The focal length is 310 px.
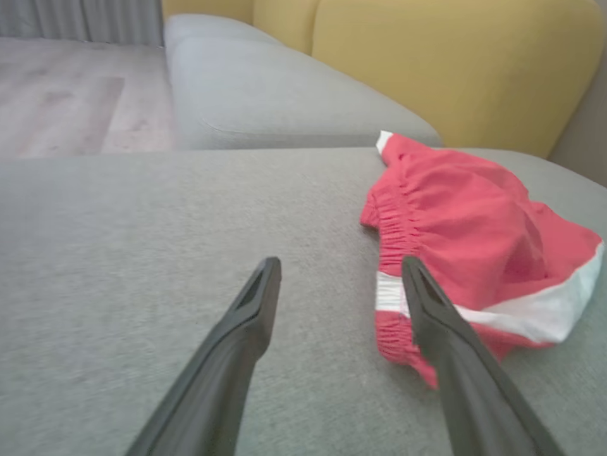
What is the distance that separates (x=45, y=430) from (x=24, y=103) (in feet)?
6.137

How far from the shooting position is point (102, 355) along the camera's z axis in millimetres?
148

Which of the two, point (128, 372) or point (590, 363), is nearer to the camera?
point (128, 372)

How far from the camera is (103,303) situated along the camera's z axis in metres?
0.170

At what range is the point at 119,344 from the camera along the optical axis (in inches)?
6.00

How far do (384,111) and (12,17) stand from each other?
3.440 m

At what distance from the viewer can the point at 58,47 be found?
2.479 m

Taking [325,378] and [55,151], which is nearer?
[325,378]

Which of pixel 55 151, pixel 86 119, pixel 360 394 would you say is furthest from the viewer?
pixel 86 119

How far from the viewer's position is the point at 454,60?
2.369 ft

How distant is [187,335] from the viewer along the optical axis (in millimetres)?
159

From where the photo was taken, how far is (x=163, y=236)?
0.218 metres

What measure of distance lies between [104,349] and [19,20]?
3.730m

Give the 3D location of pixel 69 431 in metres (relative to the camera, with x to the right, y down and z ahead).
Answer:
(-0.091, 0.079, 0.122)

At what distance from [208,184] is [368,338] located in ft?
0.643

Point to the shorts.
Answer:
(471, 234)

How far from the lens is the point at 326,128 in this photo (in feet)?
1.985

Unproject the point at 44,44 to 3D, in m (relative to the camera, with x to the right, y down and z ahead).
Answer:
(-1.974, -1.401, 2.534)
